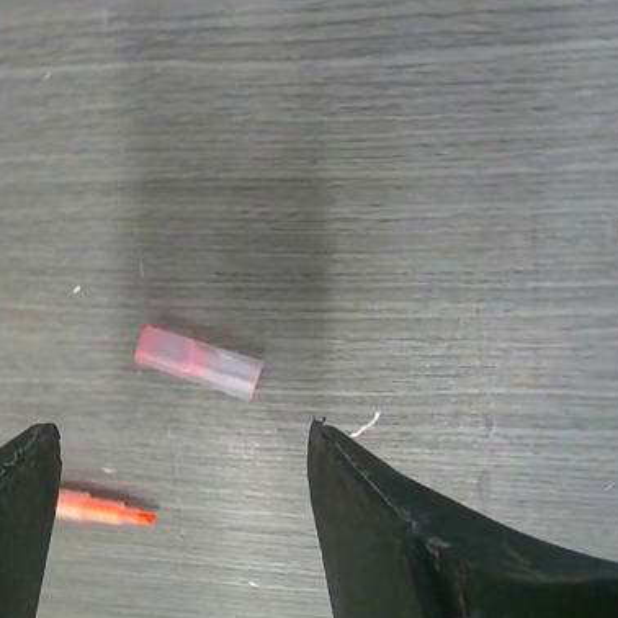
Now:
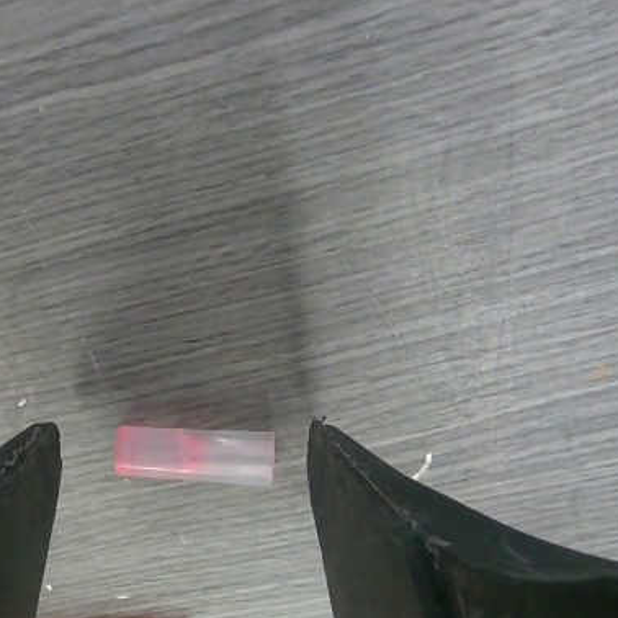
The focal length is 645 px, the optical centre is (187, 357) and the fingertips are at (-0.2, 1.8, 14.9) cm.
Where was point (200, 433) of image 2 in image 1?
[207, 347]
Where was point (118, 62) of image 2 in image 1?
[223, 49]
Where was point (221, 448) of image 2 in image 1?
[220, 362]
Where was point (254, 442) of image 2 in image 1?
[246, 363]
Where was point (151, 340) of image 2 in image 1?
[188, 265]
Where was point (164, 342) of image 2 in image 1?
[198, 269]
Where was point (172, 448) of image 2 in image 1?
[182, 354]
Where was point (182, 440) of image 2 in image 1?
[191, 349]
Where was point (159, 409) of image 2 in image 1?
[180, 321]
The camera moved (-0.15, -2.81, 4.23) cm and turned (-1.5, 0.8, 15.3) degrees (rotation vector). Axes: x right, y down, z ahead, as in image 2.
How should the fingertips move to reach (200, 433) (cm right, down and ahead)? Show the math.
Match in image 1: (207, 347)
Lens distortion: small
With the camera's turn undone = (207, 347) rotated by (1.5, -0.8, -15.3) degrees = (193, 327)
Disparity in y = 327 - 433 = -106 px
Pixels from centre = 327 - 357 = -30 px
Depth = (focal length * move down - pixels from centre * move ahead) / disparity = (645 * (-2.81) - (-30) * 4.23) / (-106) = (-1812.45 - (-126.9)) / (-106) = -1685.55 / (-106) = 15.9 cm
Right of the camera = (x - centre x) * depth / focal length = (200 - 187) * 15.9 / 645 = 0.3 cm
Down from the camera = (y - centre y) * depth / focal length = (433 - 357) * 15.9 / 645 = 1.9 cm
Offset = (right, down, depth) - fingertips = (0.3, 1.9, 15.9) - (-0.2, 1.8, 14.9) = (0.5, 0.1, 1.0) cm
Between the fingers? yes
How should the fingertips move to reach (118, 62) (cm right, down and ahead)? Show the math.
Match in image 1: (223, 49)
Lens distortion: small, but the parallax is too slight for a reliable depth
Depth ~ 13.4 cm
Right of the camera = (x - centre x) * depth / focal length = (118 - 187) * 13.4 / 645 = -1.4 cm
Down from the camera = (y - centre y) * depth / focal length = (62 - 357) * 13.4 / 645 = -6.1 cm
Offset = (right, down, depth) - fingertips = (-1.4, -6.1, 13.4) - (-0.2, 1.8, 14.9) = (-1.2, -7.9, -1.5) cm
Between the fingers? no
